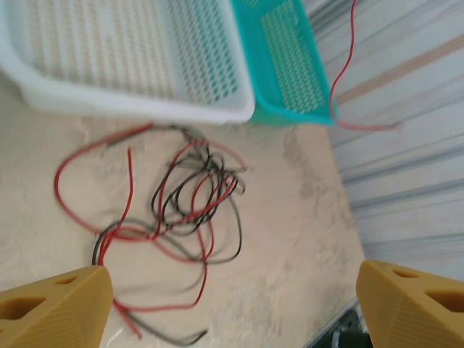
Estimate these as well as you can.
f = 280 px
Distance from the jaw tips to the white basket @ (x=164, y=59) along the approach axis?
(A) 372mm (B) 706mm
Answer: (A)
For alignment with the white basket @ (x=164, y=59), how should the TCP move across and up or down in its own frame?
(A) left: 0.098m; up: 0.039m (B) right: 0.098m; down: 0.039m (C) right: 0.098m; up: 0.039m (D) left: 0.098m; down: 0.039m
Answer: (A)
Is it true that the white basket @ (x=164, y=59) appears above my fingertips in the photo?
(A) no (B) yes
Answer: (B)
